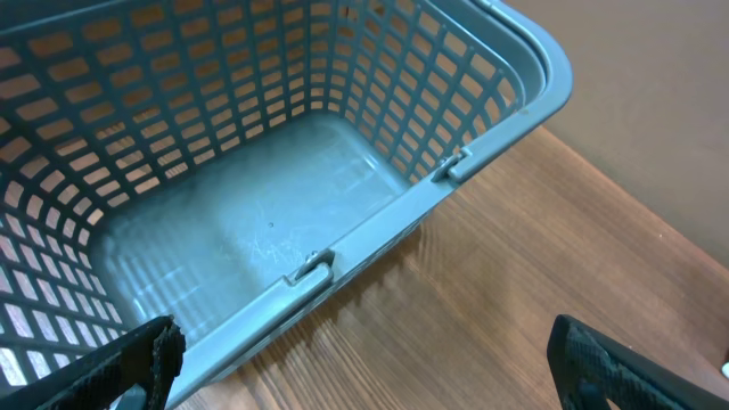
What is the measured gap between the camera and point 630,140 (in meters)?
0.578

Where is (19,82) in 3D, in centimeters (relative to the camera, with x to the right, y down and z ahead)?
(-26.4, -9.5, 28.0)

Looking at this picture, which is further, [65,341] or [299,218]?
[299,218]

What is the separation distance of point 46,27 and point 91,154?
0.412ft

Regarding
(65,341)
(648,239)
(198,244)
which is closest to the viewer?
(65,341)

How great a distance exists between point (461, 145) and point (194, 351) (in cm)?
32.6

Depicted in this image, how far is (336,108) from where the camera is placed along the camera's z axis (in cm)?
53.6

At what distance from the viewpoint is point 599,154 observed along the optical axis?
2.053 feet

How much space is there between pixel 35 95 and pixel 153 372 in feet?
1.070

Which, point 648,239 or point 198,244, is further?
point 648,239

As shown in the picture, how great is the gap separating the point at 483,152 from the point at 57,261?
37.0 centimetres

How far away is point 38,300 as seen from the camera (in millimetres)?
258

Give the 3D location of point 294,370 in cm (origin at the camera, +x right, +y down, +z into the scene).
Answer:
(-7.8, 18.2, 40.7)

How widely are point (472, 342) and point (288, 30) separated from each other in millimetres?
425

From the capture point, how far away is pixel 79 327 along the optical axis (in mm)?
284

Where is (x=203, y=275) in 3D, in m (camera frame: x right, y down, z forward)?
(-0.183, 0.078, 0.416)

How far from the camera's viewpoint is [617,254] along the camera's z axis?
546mm

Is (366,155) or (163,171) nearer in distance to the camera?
(163,171)

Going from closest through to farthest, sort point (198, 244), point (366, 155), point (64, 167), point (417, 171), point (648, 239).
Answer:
point (64, 167)
point (198, 244)
point (417, 171)
point (366, 155)
point (648, 239)

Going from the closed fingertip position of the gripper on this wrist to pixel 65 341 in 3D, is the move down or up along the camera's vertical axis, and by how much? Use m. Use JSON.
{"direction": "down", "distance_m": 0.061}

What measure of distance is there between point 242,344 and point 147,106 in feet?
1.016

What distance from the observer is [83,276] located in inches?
13.99

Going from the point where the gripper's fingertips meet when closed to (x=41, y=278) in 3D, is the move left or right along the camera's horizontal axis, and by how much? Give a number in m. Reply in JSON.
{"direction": "left", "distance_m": 0.248}

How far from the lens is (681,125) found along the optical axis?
0.517 metres

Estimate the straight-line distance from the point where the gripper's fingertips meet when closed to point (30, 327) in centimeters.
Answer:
25.4

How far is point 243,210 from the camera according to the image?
461mm

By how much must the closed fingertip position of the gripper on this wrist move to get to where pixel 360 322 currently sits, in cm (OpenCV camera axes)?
(-0.5, 10.6, 34.8)
